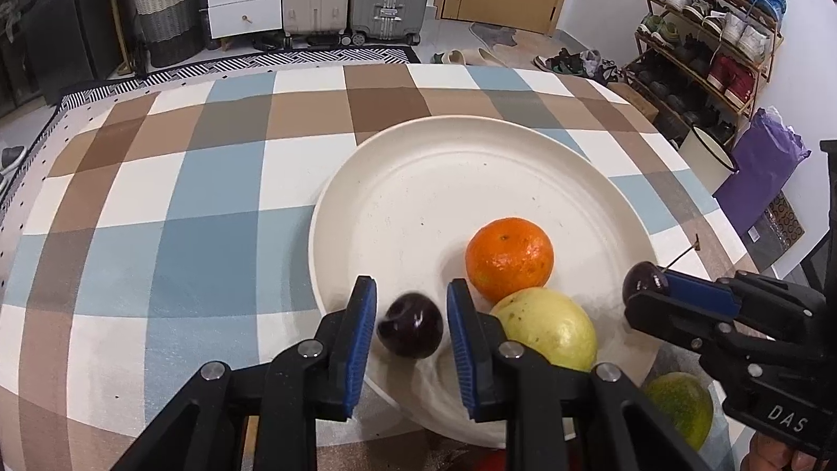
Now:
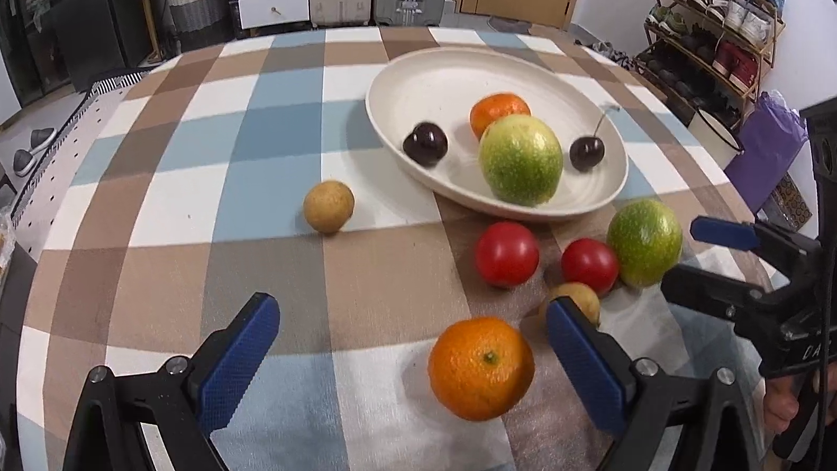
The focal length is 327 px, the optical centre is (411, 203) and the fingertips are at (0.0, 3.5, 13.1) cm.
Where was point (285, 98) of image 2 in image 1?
[213, 199]
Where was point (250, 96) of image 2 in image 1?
[172, 192]
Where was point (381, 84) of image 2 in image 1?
[340, 187]
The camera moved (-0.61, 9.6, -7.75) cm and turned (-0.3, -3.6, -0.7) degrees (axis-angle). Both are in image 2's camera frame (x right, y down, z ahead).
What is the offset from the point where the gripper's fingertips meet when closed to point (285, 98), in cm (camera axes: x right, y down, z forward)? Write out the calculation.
Match in image 1: (213, 199)
Lens distortion: too large to triangulate
Estimated depth ≈ 28.4 cm
Right of the camera ≈ -12.1 cm
Down from the camera ≈ -10.1 cm
From the fingertips = (right, down, depth) − fingertips = (-12.1, -10.1, 28.4) − (0.0, 3.5, 13.1) = (-12.1, -13.6, 15.3) cm
Between the fingers? no
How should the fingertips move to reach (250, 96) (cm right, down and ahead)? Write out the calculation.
Match in image 1: (172, 192)
Lens distortion: too large to triangulate
Estimated depth ≈ 28.5 cm
Right of the camera ≈ -16.1 cm
Down from the camera ≈ -10.8 cm
From the fingertips = (right, down, depth) − fingertips = (-16.1, -10.8, 28.5) − (0.0, 3.5, 13.1) = (-16.1, -14.3, 15.4) cm
Between the fingers? no
